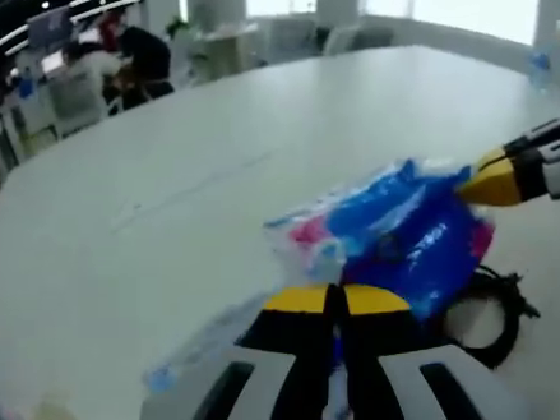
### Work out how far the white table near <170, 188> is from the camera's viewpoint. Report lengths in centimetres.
41.2 cm or so.

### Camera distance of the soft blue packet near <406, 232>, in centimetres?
The soft blue packet near <406, 232> sits about 14.2 cm away.

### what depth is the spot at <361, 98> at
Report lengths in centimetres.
Estimated at 63.6 cm.

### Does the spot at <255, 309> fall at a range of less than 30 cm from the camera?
yes

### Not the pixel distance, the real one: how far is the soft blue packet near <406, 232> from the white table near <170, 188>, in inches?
I get 14.5 in.

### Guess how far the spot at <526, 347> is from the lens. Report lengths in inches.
About 5.9 in from the camera.

